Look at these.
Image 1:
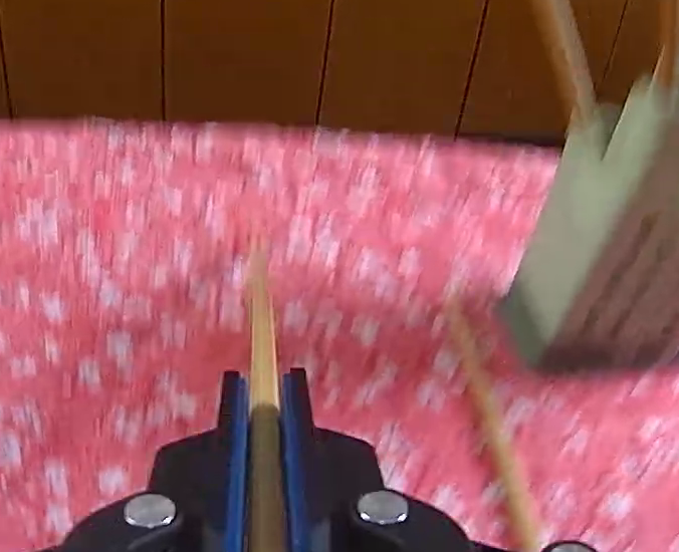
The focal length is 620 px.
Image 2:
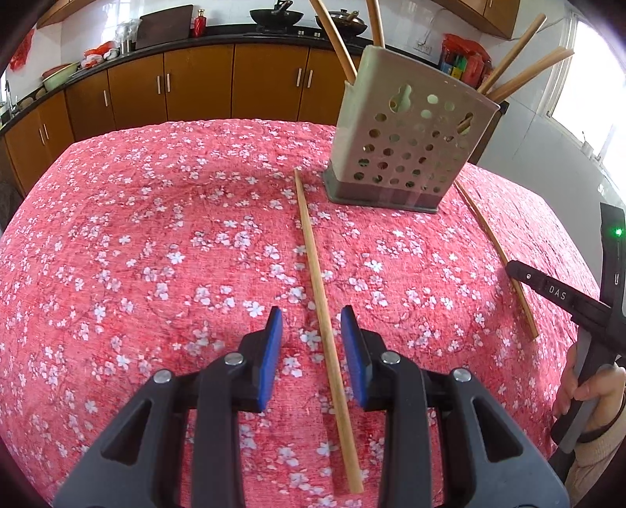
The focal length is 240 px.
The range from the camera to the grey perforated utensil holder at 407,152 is 18.3 centimetres.
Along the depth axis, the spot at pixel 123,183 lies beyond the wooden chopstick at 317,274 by 3.1 centimetres.
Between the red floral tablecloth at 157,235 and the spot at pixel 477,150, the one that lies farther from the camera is the spot at pixel 477,150.
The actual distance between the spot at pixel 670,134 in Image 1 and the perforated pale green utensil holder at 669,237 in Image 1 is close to 5.5 centimetres.
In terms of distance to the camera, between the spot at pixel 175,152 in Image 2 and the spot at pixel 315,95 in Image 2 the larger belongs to the spot at pixel 315,95 in Image 2.
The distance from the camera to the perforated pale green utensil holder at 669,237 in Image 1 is 23.0 centimetres.
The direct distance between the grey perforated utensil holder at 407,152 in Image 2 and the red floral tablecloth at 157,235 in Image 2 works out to 21.9 centimetres.
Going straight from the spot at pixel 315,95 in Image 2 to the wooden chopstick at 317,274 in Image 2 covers 131.2 centimetres.
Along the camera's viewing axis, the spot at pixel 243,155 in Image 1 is 37.3 centimetres out.
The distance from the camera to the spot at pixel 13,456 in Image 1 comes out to 20.4 centimetres.
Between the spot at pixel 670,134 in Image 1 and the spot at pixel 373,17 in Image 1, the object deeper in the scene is the spot at pixel 373,17 in Image 1.
